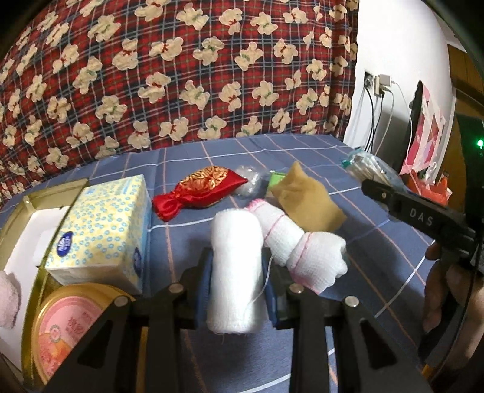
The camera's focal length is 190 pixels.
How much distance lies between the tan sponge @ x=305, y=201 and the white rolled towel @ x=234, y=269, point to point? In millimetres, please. about 85 mm
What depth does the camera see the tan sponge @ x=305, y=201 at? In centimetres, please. about 14.5 cm
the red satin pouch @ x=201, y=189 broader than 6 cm no
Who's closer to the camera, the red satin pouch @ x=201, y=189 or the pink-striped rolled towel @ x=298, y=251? the pink-striped rolled towel
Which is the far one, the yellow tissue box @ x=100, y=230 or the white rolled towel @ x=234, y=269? the yellow tissue box
